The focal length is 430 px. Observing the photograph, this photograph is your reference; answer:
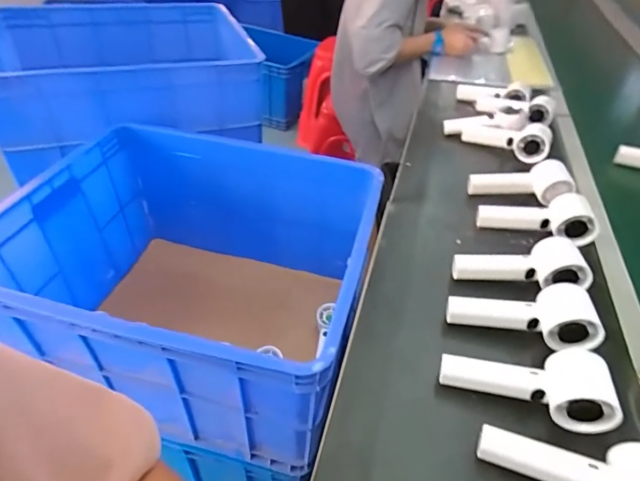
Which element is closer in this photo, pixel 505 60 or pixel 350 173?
pixel 350 173

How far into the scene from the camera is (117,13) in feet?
4.437

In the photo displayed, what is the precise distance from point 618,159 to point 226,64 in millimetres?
854

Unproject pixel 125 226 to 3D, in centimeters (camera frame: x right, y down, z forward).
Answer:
(-47.3, -3.5, 104.3)

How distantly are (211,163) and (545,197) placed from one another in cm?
68.9

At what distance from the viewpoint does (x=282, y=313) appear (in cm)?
102.8

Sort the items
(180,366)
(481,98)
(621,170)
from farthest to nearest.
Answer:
(481,98), (621,170), (180,366)

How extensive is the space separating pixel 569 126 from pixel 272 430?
91.6 cm

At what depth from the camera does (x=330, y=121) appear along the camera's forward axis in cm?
172.1

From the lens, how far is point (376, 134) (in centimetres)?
153.8

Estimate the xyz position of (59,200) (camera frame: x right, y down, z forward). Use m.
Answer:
(-0.501, -0.076, 0.826)

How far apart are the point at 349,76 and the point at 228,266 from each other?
0.767 metres

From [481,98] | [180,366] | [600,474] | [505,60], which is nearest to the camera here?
[600,474]

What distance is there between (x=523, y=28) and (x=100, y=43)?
1.525 m

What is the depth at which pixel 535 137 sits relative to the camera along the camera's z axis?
80.3 cm

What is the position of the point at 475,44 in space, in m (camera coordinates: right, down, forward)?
(0.473, -0.596, 1.308)

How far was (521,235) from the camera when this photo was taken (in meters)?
0.639

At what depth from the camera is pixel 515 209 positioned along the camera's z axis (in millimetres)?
634

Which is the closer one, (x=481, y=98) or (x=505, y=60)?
(x=481, y=98)

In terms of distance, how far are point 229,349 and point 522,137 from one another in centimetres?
66.5

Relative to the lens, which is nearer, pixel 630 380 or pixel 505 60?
pixel 630 380

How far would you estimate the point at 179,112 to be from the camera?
1024mm

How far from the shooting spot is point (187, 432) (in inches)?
29.89
